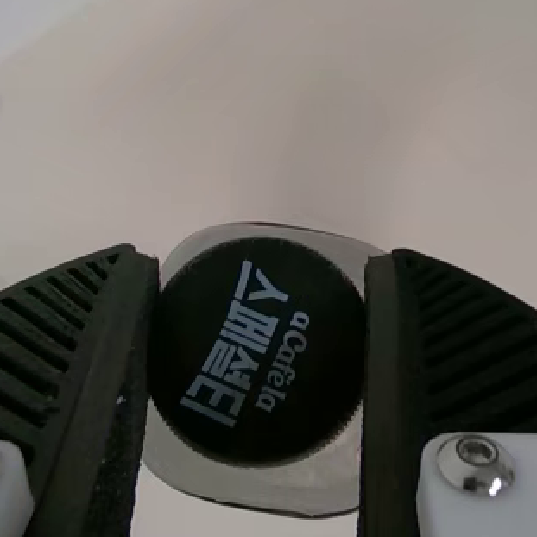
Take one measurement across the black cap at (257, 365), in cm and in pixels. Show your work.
Physical size ≈ 3.7 cm
Edges: (257, 239), (257, 465)
Size in pixels = 465 - 239 = 226 px
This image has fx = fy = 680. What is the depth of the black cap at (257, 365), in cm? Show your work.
Distance from the camera = focal length · physical size / size in pixels = 680 · 3.7 / 226 = 11.1 cm
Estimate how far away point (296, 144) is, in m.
0.395
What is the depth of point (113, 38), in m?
0.426
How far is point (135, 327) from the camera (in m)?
0.101
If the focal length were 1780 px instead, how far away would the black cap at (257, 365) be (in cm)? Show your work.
Distance from the camera = focal length · physical size / size in pixels = 1780 · 3.7 / 226 = 29.1 cm
